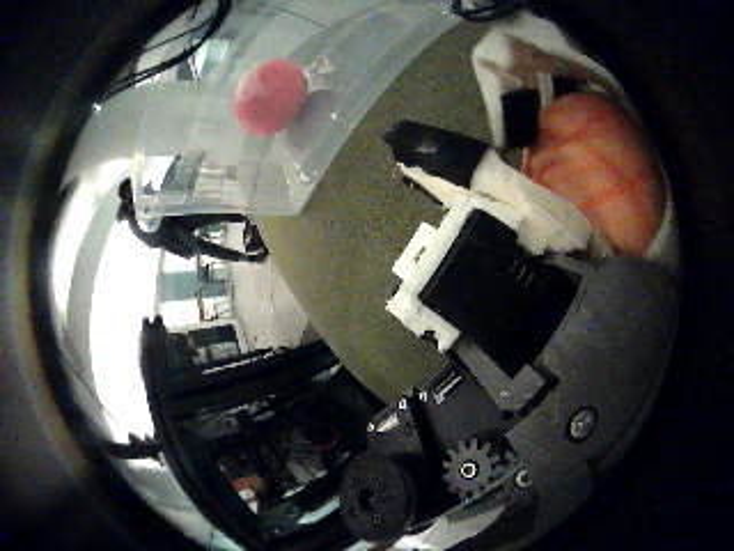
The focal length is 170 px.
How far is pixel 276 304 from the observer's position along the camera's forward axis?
147.1 centimetres

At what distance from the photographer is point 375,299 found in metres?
0.155

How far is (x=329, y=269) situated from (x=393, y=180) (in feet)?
0.384

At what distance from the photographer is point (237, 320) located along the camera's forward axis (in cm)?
295.4

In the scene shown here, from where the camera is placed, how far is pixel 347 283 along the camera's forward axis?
0.177 m

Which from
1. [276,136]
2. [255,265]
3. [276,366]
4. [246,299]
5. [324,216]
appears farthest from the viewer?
[246,299]

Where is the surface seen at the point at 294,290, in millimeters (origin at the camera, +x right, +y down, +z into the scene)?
(-110, 31, 263)

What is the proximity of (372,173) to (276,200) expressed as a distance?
0.106 m

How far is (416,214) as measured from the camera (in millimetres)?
122

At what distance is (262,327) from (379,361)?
2.185m

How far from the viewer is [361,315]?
168 mm

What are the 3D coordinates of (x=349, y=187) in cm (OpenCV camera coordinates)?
(-1.4, -8.5, 16.5)

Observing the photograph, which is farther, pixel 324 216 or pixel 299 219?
pixel 299 219

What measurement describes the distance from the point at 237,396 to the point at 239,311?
3.634m

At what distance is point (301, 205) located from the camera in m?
0.196

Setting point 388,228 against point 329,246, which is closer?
point 388,228

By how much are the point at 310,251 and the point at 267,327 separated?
1.937m

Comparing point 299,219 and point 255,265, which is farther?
point 255,265

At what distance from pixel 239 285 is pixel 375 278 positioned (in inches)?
133.49

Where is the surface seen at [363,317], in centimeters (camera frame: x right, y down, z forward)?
(0.0, 4.6, 16.6)

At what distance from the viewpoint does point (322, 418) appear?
1.226 ft

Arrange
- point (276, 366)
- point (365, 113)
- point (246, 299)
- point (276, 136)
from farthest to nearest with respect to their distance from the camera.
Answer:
point (246, 299), point (276, 366), point (365, 113), point (276, 136)

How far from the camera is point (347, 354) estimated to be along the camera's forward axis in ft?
0.617
